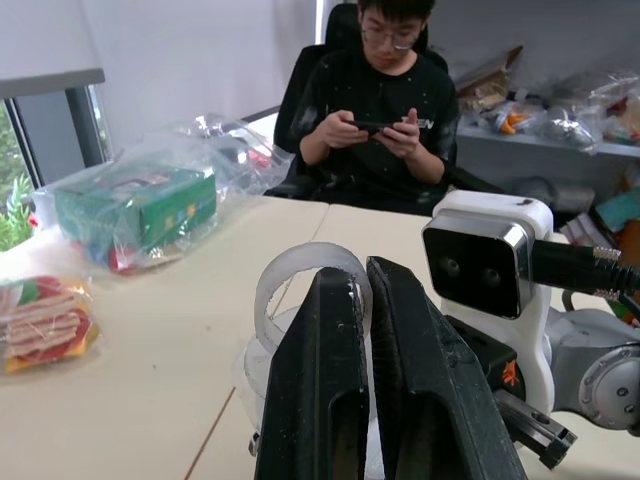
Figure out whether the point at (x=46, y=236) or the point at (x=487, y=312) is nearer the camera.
The point at (x=487, y=312)

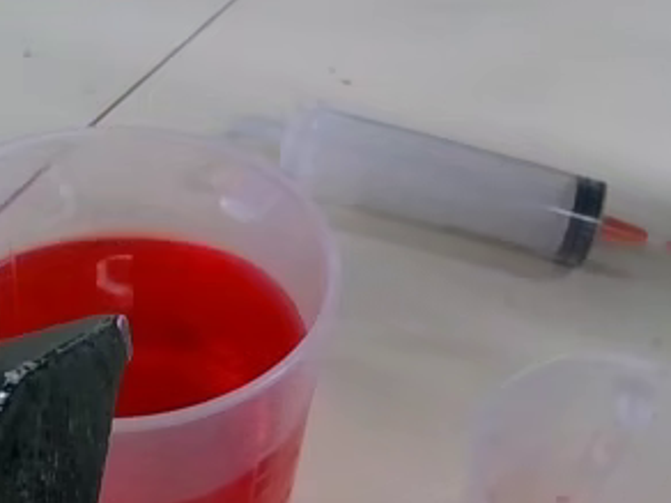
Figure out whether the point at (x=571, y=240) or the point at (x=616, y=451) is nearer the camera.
The point at (x=616, y=451)

